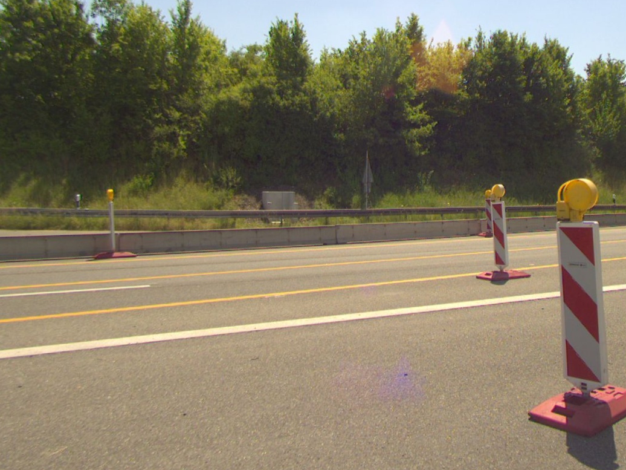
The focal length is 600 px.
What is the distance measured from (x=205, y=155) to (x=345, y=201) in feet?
25.1

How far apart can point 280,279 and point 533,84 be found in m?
33.3

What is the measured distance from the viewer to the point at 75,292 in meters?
9.05

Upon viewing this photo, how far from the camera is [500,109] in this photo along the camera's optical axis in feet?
123

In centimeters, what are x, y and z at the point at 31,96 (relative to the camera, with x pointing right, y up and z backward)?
(-1460, 700, -3250)

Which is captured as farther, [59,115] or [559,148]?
[559,148]

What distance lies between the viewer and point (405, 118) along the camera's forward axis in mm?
35429

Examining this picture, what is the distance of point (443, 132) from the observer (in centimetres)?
3792

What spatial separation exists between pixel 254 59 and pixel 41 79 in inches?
474

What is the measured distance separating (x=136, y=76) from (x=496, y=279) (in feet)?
90.0

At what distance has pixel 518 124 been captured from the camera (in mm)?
37261

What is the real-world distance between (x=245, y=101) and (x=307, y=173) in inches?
196

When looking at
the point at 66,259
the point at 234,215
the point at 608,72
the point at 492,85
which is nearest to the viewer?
the point at 66,259

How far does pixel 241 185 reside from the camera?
99.4 feet

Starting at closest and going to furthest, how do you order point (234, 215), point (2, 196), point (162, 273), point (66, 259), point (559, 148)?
point (162, 273), point (66, 259), point (234, 215), point (2, 196), point (559, 148)

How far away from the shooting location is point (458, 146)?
37486mm

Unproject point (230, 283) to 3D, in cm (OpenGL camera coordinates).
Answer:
(-127, -71, -969)

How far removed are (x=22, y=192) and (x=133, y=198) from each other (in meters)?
5.15

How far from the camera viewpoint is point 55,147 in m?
31.9

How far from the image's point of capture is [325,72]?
1467 inches

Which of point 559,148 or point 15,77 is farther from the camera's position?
point 559,148

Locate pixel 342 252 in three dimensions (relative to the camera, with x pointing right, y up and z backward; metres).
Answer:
(0.74, -0.39, -14.44)

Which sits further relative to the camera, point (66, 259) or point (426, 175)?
point (426, 175)
